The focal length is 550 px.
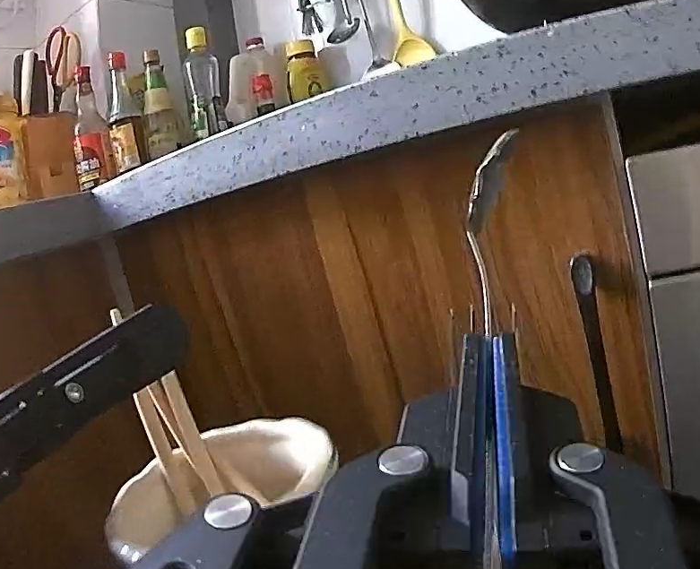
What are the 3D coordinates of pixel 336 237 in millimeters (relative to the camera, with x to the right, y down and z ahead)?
(-10, -33, 392)

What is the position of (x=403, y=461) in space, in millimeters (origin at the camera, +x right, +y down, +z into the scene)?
(7, 28, 83)

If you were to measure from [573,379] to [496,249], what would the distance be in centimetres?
10.1

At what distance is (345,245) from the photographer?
0.39 m

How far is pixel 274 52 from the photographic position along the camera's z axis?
3.264ft

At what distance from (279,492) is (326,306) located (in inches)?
9.18

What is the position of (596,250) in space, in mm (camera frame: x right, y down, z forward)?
(147, -19, 307)

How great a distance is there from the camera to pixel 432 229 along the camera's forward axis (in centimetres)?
35.5

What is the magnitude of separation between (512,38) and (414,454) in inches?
10.15

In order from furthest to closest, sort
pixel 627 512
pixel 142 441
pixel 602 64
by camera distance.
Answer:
pixel 142 441
pixel 602 64
pixel 627 512

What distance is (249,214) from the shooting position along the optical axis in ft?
1.40

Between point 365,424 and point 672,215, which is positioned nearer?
point 672,215

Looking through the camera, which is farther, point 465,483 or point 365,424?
point 365,424

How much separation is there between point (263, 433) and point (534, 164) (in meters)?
0.22

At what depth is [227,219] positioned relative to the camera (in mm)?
439

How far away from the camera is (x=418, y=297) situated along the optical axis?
375 mm

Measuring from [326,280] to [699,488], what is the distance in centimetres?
31.2

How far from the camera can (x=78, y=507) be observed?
1.451 feet

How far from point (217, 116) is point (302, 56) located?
0.21 metres

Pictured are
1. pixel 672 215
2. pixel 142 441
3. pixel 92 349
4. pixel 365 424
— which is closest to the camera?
pixel 92 349

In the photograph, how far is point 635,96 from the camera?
293 mm

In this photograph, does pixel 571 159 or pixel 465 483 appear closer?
pixel 465 483

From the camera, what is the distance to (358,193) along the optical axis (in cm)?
37.4
